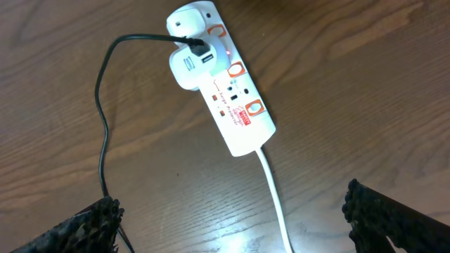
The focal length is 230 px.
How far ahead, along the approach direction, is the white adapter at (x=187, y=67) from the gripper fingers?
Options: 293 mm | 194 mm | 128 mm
194 mm
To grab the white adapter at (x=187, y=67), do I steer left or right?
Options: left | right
left
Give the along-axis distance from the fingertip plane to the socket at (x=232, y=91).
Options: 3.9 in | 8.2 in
8.2 in
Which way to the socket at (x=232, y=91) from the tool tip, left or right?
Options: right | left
right
